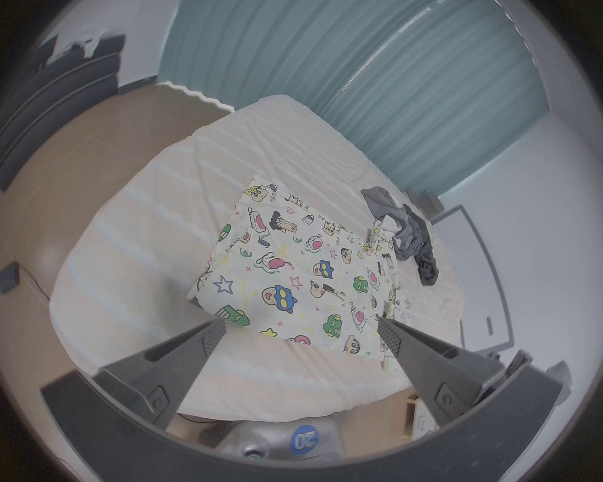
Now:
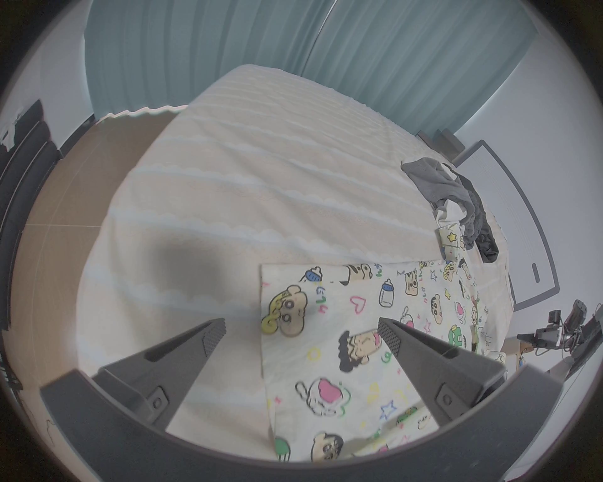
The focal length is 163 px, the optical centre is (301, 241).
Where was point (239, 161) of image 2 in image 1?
[259, 145]
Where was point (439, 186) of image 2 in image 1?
[384, 207]
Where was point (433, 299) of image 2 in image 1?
[345, 249]
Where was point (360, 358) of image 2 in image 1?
[281, 228]
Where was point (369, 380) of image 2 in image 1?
[281, 240]
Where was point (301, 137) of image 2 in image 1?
[296, 149]
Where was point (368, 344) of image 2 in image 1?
[288, 227]
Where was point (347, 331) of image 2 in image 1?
[278, 214]
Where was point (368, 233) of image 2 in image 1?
[310, 196]
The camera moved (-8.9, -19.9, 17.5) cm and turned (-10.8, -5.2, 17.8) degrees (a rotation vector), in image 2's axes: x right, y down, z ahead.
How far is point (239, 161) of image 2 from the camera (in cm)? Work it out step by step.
In image 1: (259, 145)
Lens distortion: too large to triangulate
Estimated depth ≈ 21.2 cm
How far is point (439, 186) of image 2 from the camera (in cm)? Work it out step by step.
In image 1: (384, 207)
Lens distortion: too large to triangulate
Estimated depth ≈ 38.3 cm
